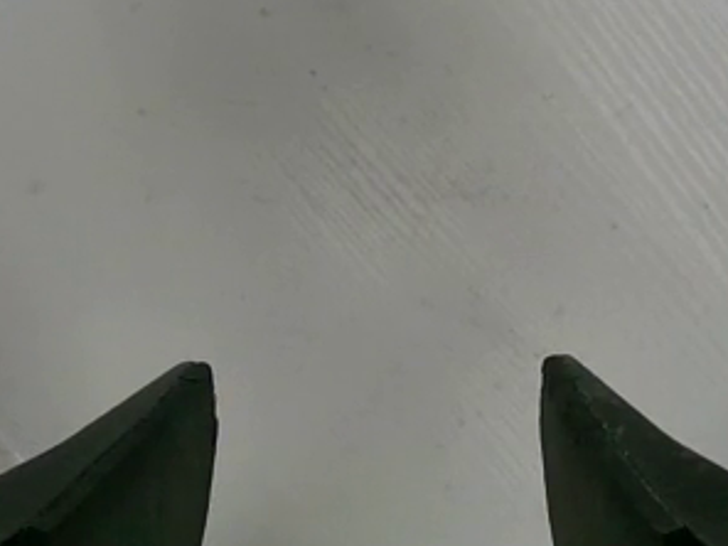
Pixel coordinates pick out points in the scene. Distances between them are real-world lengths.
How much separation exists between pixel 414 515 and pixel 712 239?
6.44 inches

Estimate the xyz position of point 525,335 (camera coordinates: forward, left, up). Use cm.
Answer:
(34.9, -5.8, -2.3)

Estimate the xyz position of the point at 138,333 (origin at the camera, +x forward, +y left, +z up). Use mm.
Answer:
(401, 91, -24)

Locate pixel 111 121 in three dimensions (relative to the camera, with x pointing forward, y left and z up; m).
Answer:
(0.367, 0.094, 0.057)

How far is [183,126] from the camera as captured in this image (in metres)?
0.358

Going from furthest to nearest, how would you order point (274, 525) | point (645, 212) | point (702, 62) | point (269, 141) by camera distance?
point (274, 525), point (269, 141), point (645, 212), point (702, 62)

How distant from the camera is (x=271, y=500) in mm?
413

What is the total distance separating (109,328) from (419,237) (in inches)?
5.54

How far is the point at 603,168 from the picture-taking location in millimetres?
317

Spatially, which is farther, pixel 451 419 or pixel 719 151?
pixel 451 419

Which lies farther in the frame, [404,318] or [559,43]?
[404,318]

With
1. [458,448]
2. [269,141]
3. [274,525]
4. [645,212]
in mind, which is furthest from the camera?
[274,525]

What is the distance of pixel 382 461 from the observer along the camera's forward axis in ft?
1.274

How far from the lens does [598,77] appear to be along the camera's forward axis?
0.307 meters

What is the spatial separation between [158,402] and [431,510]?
28.2 centimetres

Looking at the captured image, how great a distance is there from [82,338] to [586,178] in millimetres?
219

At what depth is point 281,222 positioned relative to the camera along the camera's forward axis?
361 millimetres

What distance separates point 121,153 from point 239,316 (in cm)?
7.6

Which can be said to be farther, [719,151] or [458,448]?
[458,448]

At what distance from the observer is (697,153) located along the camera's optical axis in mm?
306

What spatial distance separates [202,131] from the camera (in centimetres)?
35.7

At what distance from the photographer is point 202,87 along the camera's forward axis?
1.149 ft
